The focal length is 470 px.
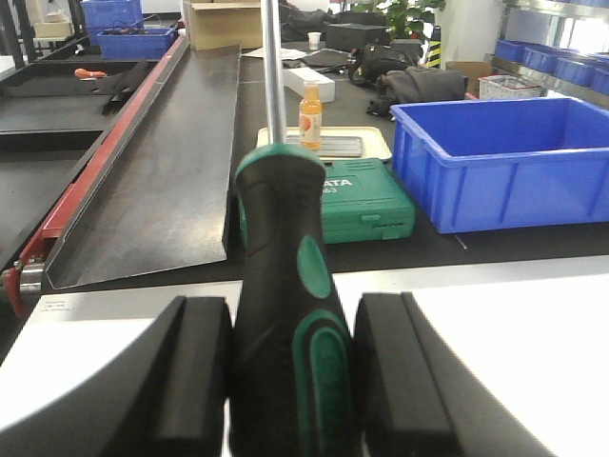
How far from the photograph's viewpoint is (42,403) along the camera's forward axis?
659mm

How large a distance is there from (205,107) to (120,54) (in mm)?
1611

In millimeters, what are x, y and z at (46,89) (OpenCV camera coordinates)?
(-1216, -589, 2331)

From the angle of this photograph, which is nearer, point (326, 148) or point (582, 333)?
point (582, 333)

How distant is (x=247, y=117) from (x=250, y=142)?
9.59 inches

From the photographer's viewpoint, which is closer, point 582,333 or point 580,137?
point 582,333

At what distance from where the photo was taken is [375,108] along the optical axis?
1.638 m

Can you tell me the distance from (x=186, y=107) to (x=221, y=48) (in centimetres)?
111.7

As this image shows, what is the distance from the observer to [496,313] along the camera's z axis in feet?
2.654

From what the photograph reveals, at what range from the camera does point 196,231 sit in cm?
91.1

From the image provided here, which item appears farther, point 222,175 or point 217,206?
point 222,175

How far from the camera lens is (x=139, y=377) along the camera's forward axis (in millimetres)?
80

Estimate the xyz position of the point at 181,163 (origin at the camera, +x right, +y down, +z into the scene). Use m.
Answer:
(-0.292, -0.118, 1.226)

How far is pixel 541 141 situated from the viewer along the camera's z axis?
4.020 ft

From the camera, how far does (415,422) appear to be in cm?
7.0

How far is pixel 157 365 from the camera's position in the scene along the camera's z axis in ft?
0.278

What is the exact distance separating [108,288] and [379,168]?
61.8 cm

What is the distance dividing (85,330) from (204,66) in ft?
5.644

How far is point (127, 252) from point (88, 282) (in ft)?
0.302

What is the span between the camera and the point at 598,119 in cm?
109.5

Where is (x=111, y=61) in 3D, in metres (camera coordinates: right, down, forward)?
(-1.014, -0.823, 2.643)

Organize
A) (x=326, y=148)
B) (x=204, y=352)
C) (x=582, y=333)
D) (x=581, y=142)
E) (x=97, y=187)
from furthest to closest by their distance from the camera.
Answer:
(x=326, y=148) > (x=581, y=142) > (x=97, y=187) > (x=582, y=333) > (x=204, y=352)

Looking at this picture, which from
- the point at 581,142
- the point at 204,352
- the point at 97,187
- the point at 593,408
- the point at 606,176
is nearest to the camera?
the point at 204,352
